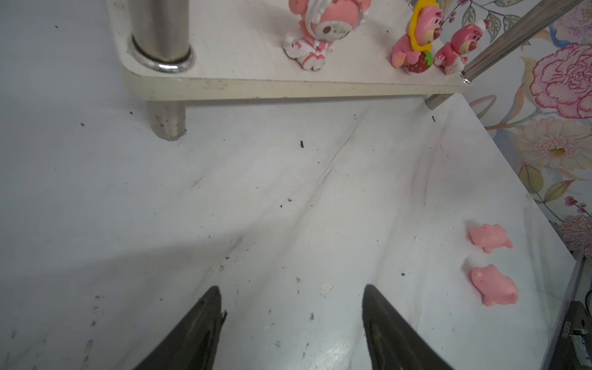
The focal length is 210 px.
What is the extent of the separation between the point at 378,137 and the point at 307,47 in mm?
179

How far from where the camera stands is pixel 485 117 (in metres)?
0.57

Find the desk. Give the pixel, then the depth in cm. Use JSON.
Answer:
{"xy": [256, 192], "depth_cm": 17.5}

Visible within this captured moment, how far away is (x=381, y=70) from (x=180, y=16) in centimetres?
20.1

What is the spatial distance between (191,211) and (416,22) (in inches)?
10.77

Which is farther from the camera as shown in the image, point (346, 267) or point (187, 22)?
point (346, 267)

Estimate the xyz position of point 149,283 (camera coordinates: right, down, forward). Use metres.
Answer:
(-0.085, 0.057, 0.122)

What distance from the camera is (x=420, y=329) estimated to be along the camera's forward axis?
192mm

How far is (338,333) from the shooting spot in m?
0.16

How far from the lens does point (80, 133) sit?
0.14m

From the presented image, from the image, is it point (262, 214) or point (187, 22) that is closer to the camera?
point (187, 22)

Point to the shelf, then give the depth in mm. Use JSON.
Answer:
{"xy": [288, 86], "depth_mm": 154}

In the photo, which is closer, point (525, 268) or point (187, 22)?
point (187, 22)

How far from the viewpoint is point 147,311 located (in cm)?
11.7

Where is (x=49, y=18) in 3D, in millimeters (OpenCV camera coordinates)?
(-186, -115, 158)

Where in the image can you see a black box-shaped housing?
[567, 333]

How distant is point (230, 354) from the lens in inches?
4.94

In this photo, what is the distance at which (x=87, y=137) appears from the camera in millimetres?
138

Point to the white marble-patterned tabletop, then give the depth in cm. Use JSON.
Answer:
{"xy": [288, 198], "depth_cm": 18.7}

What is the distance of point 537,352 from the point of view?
9.99 inches

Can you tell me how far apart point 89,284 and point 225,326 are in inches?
3.03
